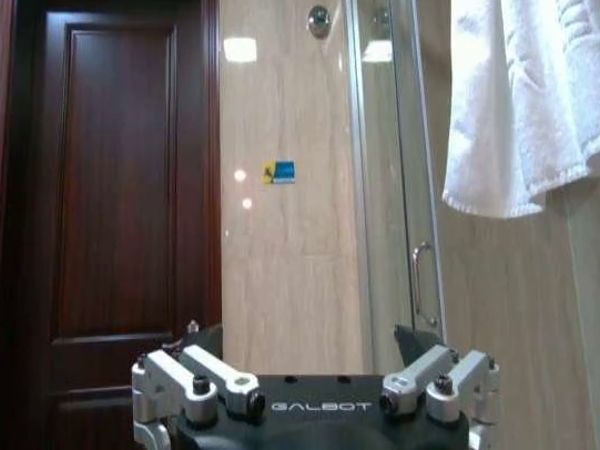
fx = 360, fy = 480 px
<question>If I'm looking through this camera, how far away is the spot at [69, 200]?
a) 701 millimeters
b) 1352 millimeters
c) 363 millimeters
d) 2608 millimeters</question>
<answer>b) 1352 millimeters</answer>
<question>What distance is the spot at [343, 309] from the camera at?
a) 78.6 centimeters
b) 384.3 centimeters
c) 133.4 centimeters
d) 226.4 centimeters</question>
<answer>c) 133.4 centimeters</answer>
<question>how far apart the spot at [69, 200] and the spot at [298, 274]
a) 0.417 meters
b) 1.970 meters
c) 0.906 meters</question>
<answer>c) 0.906 meters</answer>
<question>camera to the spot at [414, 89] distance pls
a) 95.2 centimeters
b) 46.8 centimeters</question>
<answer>a) 95.2 centimeters</answer>
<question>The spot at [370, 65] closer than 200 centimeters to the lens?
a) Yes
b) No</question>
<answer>a) Yes</answer>
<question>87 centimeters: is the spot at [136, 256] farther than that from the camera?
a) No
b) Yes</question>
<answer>b) Yes</answer>
